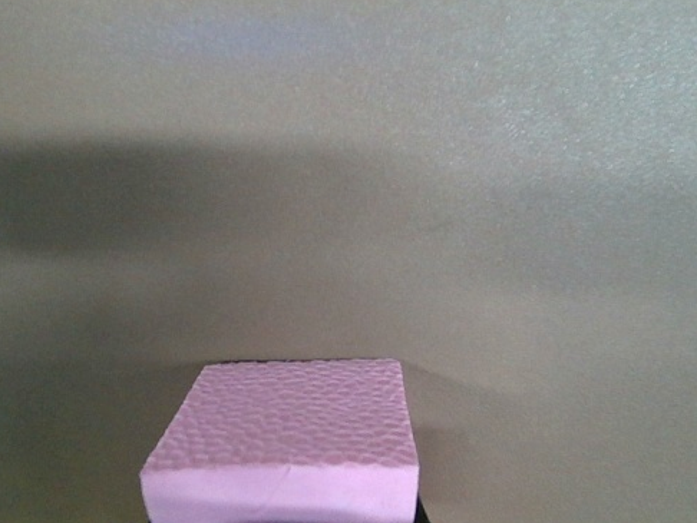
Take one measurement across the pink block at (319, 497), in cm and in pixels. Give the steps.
Actual size ≈ 5.7 cm
Edges: (144, 497), (416, 497)
Apparent size = 416 - 144 = 272 px
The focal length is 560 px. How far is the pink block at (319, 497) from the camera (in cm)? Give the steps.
Distance from the camera = focal length * actual size / apparent size = 560 * 5.7 / 272 = 11.7 cm
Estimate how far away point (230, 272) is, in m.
0.167
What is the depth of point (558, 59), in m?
0.144
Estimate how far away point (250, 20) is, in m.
0.148
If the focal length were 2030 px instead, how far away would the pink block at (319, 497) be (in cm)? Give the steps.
Distance from the camera = focal length * actual size / apparent size = 2030 * 5.7 / 272 = 42.5 cm
